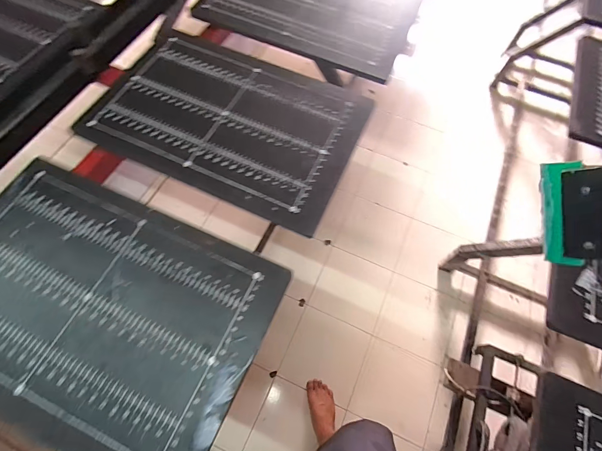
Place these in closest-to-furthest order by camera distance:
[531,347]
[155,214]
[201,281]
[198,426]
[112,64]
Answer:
[198,426]
[201,281]
[155,214]
[112,64]
[531,347]

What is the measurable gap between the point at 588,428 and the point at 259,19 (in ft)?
3.825

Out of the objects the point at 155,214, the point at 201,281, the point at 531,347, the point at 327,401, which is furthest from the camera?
the point at 531,347

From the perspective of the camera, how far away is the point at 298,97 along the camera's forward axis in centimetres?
79.6

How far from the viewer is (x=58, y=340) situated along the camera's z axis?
546 millimetres

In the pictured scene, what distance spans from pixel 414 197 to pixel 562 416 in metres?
1.290

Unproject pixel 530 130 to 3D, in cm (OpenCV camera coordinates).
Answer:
(147.4, -61.3, 207.0)

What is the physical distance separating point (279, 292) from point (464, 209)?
139.6cm

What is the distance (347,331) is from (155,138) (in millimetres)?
1109

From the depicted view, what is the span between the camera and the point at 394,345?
139.1 centimetres

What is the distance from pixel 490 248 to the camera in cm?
131.4

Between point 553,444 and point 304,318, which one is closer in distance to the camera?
point 553,444

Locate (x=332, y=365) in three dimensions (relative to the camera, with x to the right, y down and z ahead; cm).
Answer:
(13.4, 60.1, 138.8)

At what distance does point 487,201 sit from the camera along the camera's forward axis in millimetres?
1664

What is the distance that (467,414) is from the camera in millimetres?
1135

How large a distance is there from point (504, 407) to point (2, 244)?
4.848ft

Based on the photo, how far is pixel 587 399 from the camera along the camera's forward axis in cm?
53.1

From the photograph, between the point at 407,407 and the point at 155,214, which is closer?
the point at 155,214

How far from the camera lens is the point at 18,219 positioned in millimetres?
624

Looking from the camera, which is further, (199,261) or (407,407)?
(407,407)

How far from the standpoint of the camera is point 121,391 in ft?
1.694

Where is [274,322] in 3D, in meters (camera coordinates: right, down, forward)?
(-0.115, 0.420, 1.398)

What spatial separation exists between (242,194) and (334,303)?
0.953m
